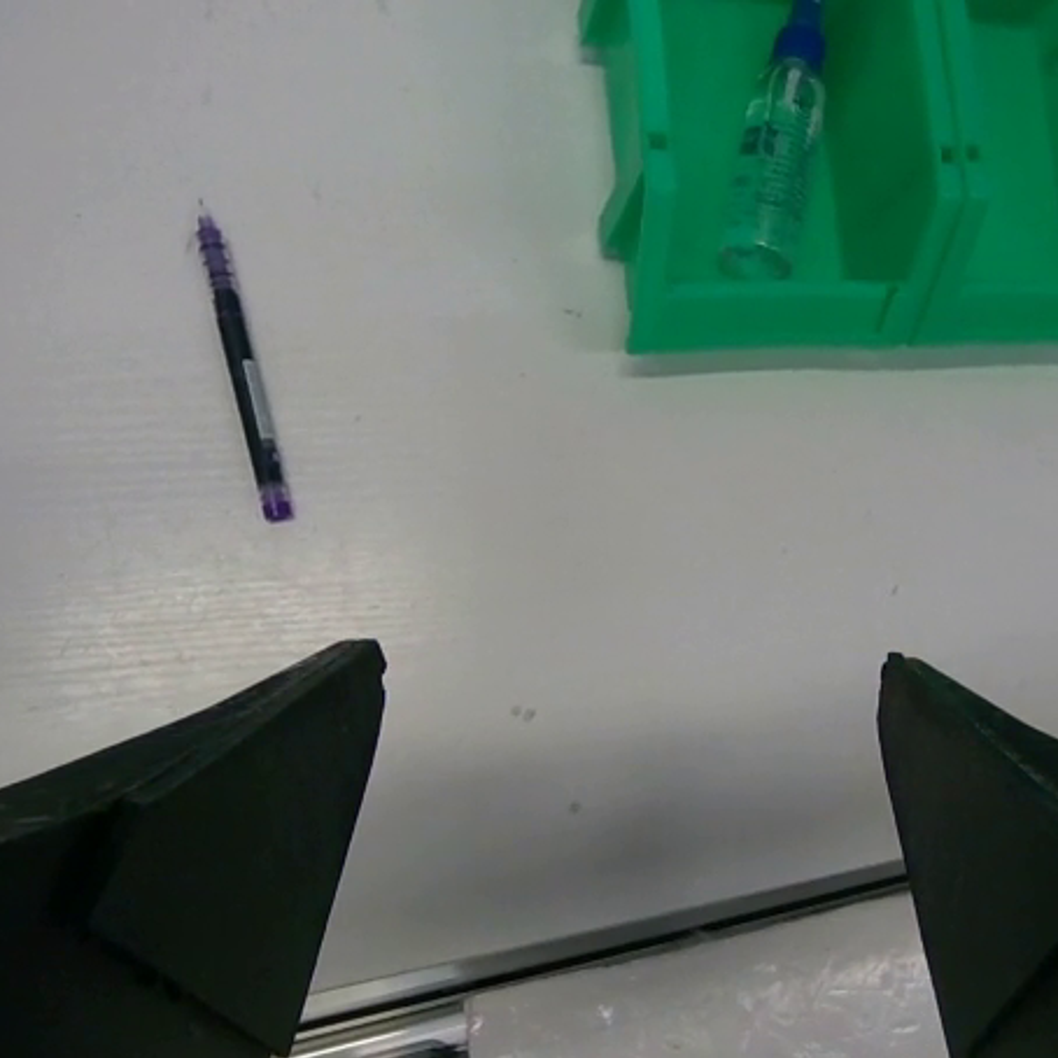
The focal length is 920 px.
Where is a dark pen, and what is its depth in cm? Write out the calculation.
Pixel: (245, 371)
Edge pixels: (204, 208), (281, 520)
Size in pixels = √((281 - 204)² + (520 - 208)²) = 321 px
Physical size ≈ 12.1 cm
Depth = focal length · physical size / size in pixels = 920 · 12.1 / 321 = 34.7 cm
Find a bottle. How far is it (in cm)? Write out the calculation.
Pixel: (784, 122)
Edge pixels: (745, 133), (816, 146)
Size in pixels = √((816 - 745)² + (146 - 133)²) = 72 px
Physical size ≈ 3.0 cm
Depth = focal length · physical size / size in pixels = 920 · 3.0 / 72 = 38.3 cm
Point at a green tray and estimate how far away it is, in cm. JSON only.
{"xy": [1017, 168], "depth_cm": 43.5}
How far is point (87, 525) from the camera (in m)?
0.313
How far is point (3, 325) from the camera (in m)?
0.314
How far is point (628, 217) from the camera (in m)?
0.340
